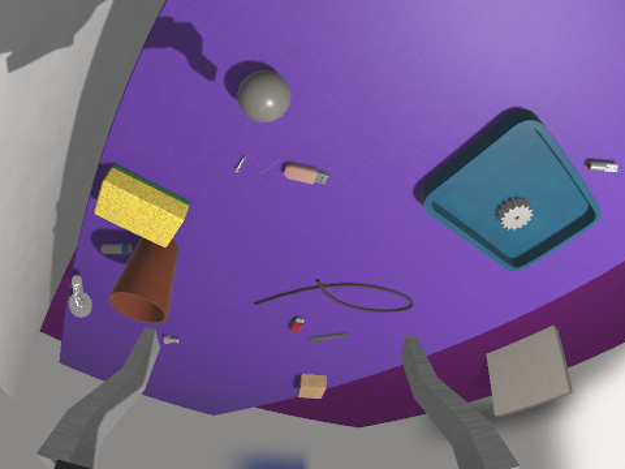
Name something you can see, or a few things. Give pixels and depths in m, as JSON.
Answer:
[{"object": "cup", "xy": [146, 283], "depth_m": 0.393}, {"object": "tray", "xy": [507, 181], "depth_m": 0.349}, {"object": "battery", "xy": [602, 166], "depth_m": 0.308}, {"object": "gear", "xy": [514, 213], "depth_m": 0.366}, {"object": "plug", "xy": [305, 173], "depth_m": 0.352}, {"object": "ball", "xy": [263, 97], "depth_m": 0.255}]

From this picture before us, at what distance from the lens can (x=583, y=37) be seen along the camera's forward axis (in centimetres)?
21.8

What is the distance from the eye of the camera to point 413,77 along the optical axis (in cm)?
27.5

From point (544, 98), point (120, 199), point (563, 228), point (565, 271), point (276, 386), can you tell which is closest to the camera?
point (544, 98)

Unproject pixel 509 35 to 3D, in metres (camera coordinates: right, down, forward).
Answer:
(0.161, -0.160, 0.234)

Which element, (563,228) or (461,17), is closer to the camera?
(461,17)

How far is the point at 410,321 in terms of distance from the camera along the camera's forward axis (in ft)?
1.98

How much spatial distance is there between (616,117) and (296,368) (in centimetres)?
77.9

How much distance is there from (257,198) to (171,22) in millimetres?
208

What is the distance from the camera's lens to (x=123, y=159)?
0.35 meters

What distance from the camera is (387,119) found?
12.18 inches

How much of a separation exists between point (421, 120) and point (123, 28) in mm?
541

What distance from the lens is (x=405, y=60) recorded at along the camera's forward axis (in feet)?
0.87

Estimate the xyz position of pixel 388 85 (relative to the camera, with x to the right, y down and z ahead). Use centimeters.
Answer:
(6.5, -12.5, 28.3)

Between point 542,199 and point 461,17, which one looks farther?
point 542,199

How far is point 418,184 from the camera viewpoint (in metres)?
0.37

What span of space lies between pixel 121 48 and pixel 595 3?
2.434 ft

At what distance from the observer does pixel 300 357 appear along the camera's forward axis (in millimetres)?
757
